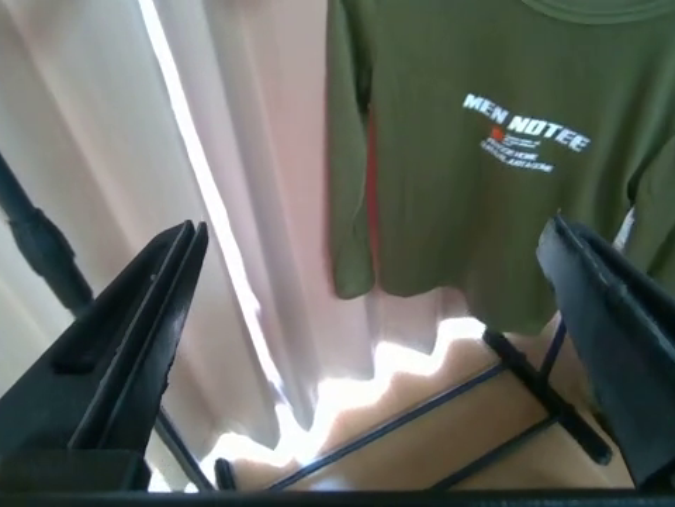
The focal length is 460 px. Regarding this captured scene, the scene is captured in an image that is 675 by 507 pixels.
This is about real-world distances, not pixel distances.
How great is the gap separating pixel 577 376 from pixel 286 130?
0.948 meters

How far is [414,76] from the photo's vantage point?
51.1cm

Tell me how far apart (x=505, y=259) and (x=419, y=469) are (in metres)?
0.613

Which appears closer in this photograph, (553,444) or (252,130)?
(252,130)

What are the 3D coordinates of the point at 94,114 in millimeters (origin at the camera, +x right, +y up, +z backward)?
(-260, 148, -488)

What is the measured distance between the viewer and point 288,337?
84.4 cm

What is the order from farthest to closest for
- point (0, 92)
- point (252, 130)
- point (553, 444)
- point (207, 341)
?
point (553, 444) > point (207, 341) > point (252, 130) > point (0, 92)

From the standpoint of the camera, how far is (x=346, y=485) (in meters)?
0.998

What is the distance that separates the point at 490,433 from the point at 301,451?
1.424ft

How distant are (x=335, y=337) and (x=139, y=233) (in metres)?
0.453

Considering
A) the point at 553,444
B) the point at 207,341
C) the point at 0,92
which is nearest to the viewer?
the point at 0,92

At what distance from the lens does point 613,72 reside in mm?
428

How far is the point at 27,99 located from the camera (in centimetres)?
44.5

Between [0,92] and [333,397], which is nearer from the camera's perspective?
[0,92]

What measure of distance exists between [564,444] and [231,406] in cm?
74.1

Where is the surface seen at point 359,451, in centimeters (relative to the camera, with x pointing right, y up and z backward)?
(4.8, -44.9, -104.4)

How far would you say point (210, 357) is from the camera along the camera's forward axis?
81.2 cm

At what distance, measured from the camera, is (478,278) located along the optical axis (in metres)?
0.689

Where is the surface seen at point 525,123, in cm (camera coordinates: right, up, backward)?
(20.2, 14.1, -49.6)

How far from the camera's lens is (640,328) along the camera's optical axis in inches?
4.96

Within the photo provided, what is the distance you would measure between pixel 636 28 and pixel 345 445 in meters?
0.938

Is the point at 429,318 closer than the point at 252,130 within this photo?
No

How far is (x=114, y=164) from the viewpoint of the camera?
0.535m
